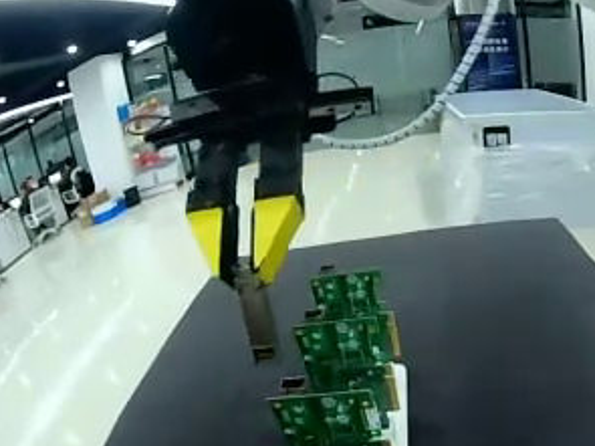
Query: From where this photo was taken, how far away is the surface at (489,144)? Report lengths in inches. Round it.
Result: 87
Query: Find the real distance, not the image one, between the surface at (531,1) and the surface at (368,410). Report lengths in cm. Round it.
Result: 594
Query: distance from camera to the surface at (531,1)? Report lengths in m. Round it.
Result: 4.44
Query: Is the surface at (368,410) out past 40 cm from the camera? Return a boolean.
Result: false
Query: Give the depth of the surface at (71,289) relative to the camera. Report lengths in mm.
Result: 3674
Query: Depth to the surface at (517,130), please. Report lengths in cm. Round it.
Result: 217
